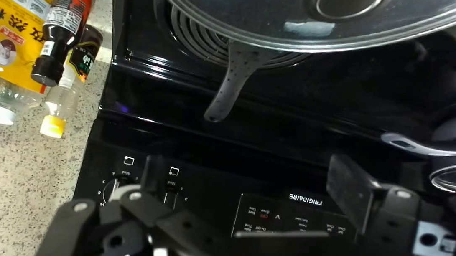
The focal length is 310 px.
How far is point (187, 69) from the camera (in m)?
0.534
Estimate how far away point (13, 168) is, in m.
0.582
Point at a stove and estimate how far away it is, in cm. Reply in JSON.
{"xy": [321, 101], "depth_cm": 55.4}
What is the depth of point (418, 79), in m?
0.451
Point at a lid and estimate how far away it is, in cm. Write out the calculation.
Location: (53, 124)
Edges: (42, 123), (63, 130)
Apparent size = √((63 - 42)² + (130 - 123)²) = 22 px
Real size ≈ 3.5 cm
Depth = focal length × real size / apparent size = 310 × 3.5 / 22 = 49.3 cm
